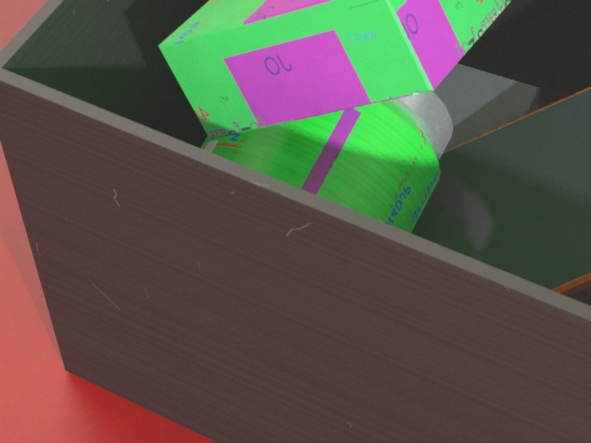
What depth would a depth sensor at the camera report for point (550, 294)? About 462 mm.
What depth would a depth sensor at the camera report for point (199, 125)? About 676 mm.
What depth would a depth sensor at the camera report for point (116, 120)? About 512 mm.
